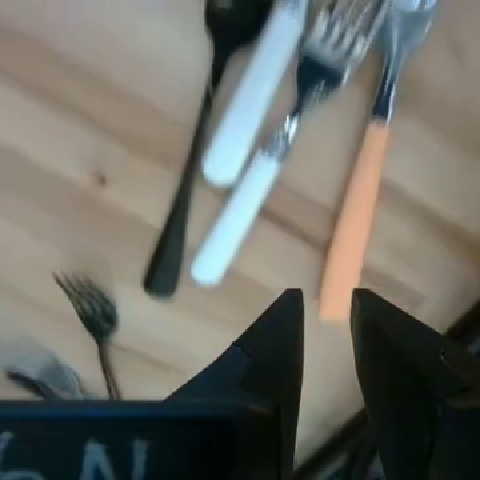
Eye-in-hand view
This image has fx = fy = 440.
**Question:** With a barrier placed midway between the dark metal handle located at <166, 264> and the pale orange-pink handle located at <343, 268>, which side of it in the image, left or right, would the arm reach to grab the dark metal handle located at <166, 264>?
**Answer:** left

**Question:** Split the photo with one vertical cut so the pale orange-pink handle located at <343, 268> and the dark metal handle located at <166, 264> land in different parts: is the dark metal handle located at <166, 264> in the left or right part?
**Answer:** left

